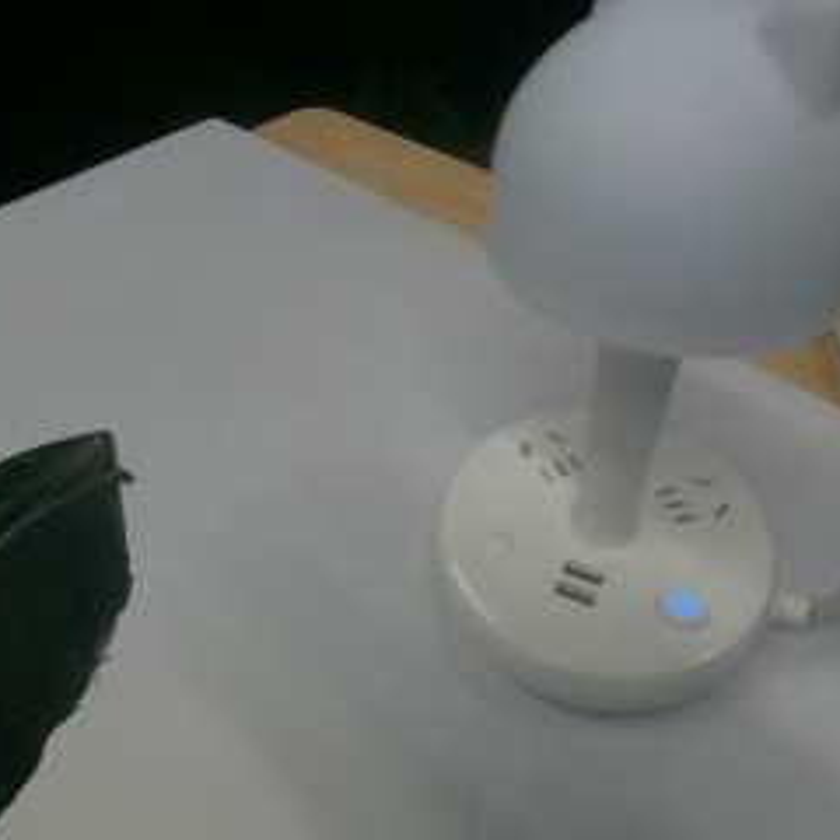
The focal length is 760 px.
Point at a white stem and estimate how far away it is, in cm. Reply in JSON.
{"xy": [631, 390], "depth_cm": 21.2}
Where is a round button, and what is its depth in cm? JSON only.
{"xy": [680, 607], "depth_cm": 24.1}
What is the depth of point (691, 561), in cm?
25.5
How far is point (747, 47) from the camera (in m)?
0.141
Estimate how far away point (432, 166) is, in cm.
55.6
